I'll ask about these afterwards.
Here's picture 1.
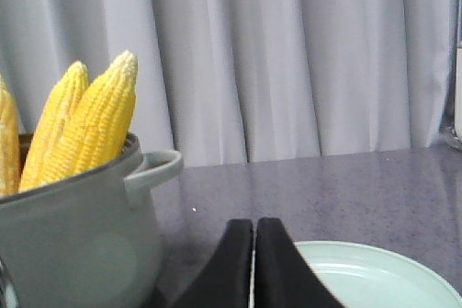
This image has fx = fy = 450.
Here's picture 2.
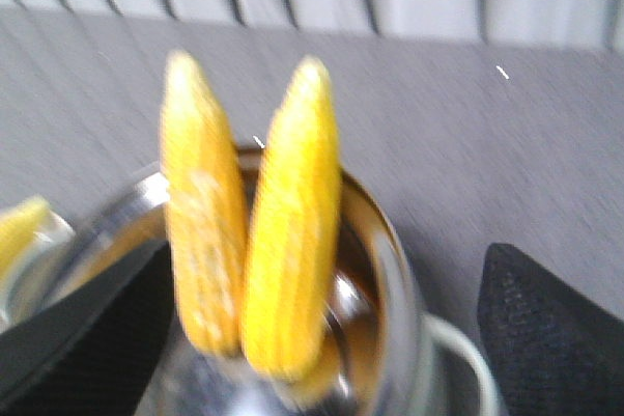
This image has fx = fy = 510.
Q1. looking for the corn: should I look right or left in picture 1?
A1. left

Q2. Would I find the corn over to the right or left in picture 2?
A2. left

